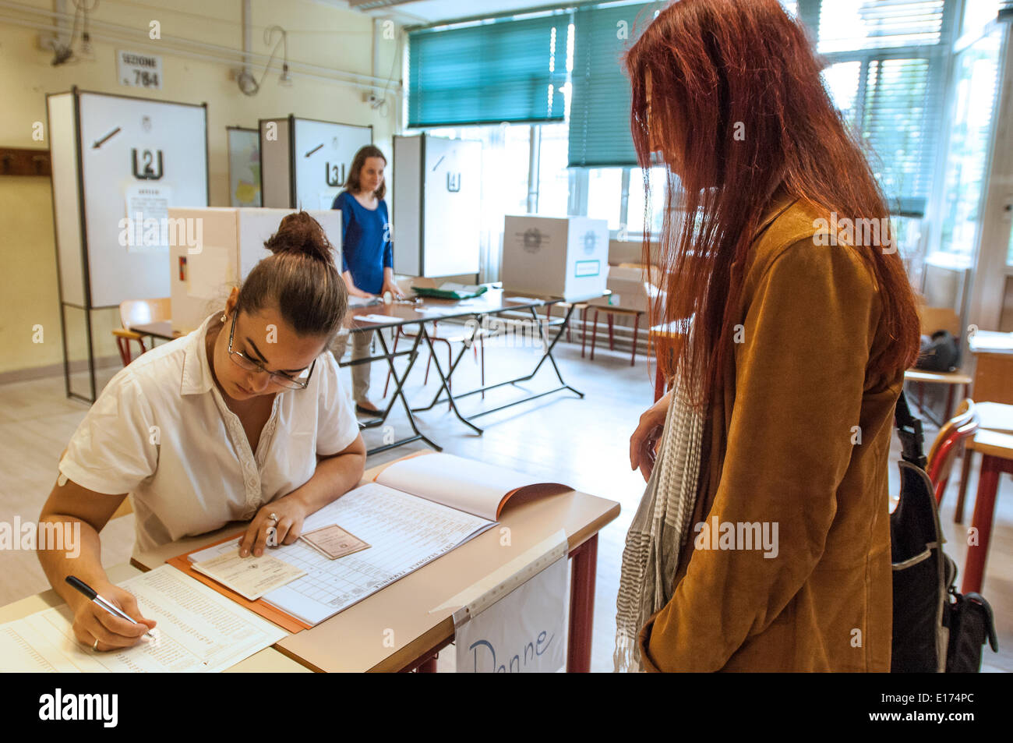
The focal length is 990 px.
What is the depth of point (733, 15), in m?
1.083
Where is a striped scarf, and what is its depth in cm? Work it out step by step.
Pixel: (659, 525)
Opposite edges: (623, 669), (694, 377)
Span in the image = √((694 − 623)² + (669 − 377)²) = 301 px
Real span ≈ 36.5 cm
Distance from the camera = focal length × real span ÷ span in the image = 990 × 36.5 ÷ 301 = 120.0 cm
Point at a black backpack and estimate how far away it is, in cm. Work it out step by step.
Pixel: (928, 576)
Opposite edges: (901, 391), (946, 671)
Span in the image = √((946 − 901)² + (671 − 391)²) = 284 px
Real span ≈ 36.6 cm
Distance from the camera = focal length × real span ÷ span in the image = 990 × 36.6 ÷ 284 = 127.6 cm
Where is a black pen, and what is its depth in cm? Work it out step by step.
Pixel: (101, 600)
Opposite edges: (67, 577), (154, 635)
Span in the image = √((154 − 67)² + (635 − 577)²) = 105 px
Real span ≈ 13.4 cm
Distance from the camera = focal length × real span ÷ span in the image = 990 × 13.4 ÷ 105 = 126.3 cm
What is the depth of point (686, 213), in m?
1.135
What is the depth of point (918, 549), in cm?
127.3
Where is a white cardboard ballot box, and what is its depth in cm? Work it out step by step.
Pixel: (224, 256)
Opposite edges: (169, 288), (340, 211)
Span in the image = √((340 − 169)² + (288 − 211)²) = 188 px
Real span ≈ 54.0 cm
Distance from the camera = focal length × real span ÷ span in the image = 990 × 54.0 ÷ 188 = 284.4 cm
